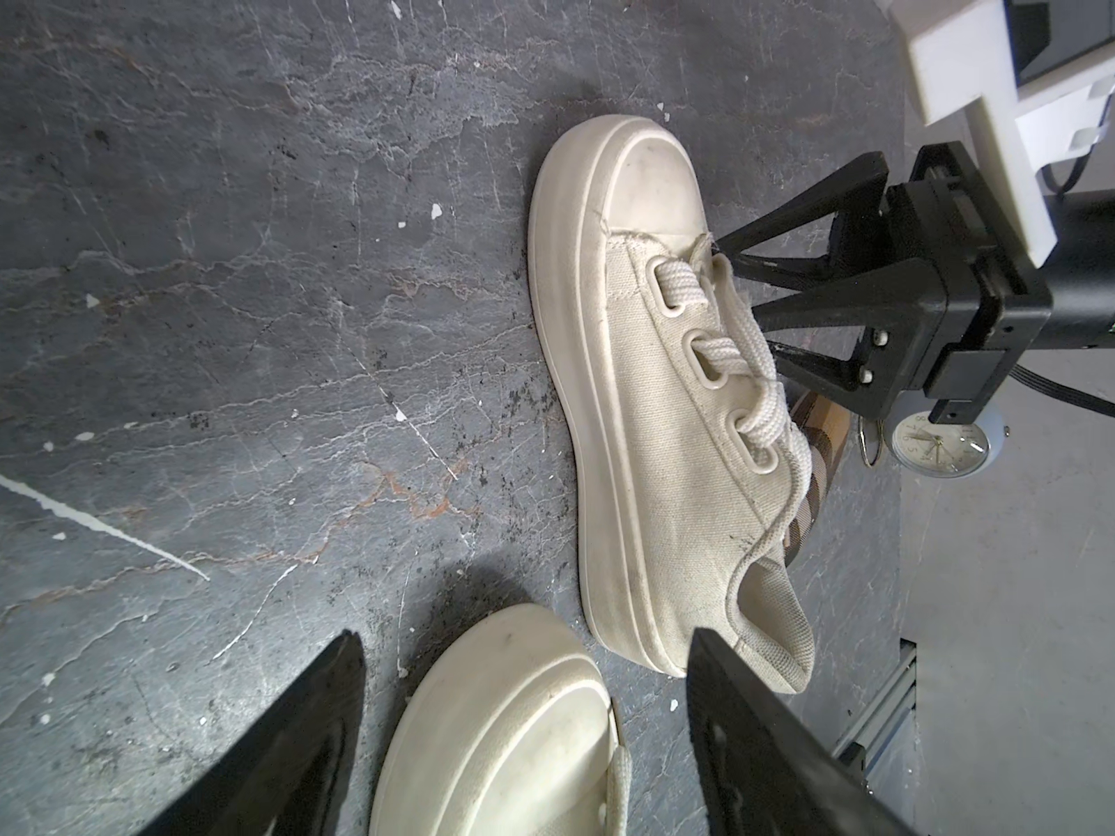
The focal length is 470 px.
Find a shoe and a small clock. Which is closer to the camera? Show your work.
Shoe: pixel (691, 451), depth ≈ 19.2 cm
Small clock: pixel (947, 451), depth ≈ 44.6 cm
Depths: 19.2 < 44.6
Closer: shoe
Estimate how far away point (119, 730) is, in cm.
13.2
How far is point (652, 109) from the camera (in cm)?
26.9
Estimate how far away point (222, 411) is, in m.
0.146
